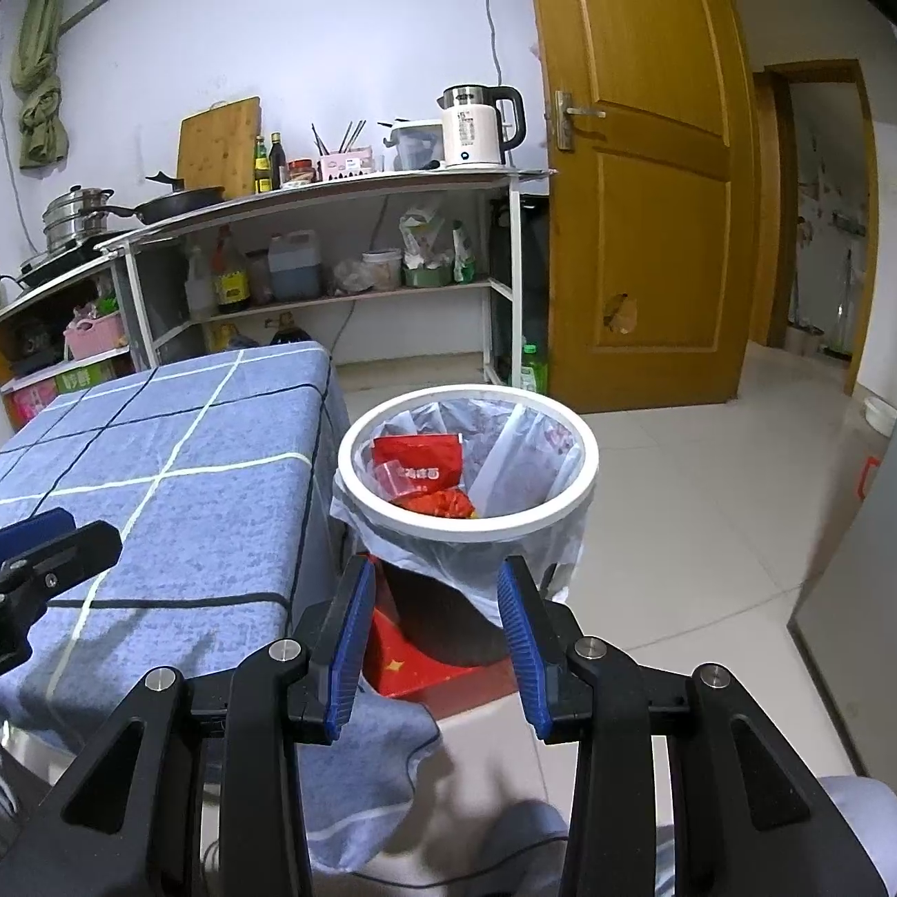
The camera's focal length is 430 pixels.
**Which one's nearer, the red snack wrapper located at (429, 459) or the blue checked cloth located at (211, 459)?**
That's the blue checked cloth.

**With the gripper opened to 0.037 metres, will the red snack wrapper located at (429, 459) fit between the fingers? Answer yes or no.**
no

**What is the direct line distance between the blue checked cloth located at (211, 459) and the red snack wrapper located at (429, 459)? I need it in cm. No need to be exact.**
My estimate is 22 centimetres.

